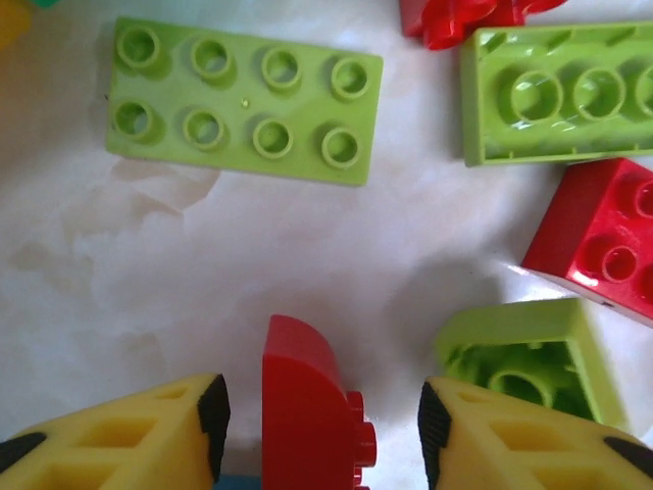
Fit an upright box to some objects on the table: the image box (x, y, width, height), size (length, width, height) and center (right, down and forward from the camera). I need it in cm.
green toy block: [106, 17, 277, 168]; [6.2, 3.1, 1.5]; [-1.9, -3.4, 9.8] cm

